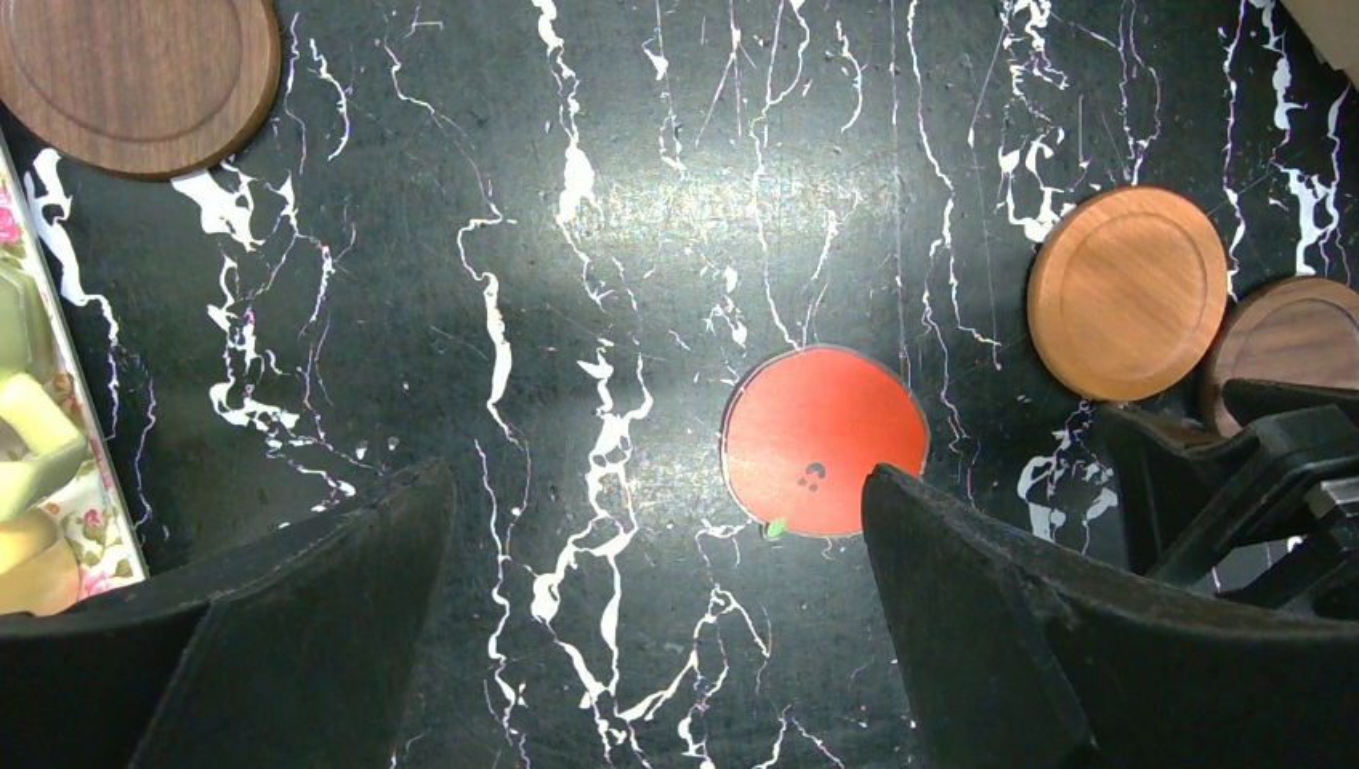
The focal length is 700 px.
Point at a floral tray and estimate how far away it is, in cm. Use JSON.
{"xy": [93, 516], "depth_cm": 24.6}
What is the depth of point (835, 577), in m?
0.30
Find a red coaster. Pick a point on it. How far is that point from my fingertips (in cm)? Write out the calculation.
Where the fingertips would meet: at (656, 474), depth ≈ 14.9 cm
Red coaster: at (822, 441), depth ≈ 28.3 cm
Forward = object depth − fingertip depth = 28.3 − 14.9 = 13.4 cm
Right of the fingertips ≈ 6.6 cm
Down from the fingertips ≈ 0.3 cm
Straight-line distance = √(forward² + right² + down²) = √(13.4² + 6.6² + 0.3²) = 14.9 cm
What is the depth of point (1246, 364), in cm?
30.2
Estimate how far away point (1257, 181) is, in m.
0.30
